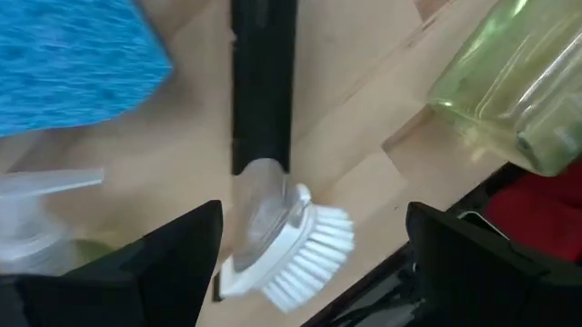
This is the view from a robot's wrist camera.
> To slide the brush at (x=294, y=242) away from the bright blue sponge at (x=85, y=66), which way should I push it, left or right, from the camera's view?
Right
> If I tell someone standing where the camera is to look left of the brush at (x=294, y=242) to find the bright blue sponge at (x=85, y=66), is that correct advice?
Yes
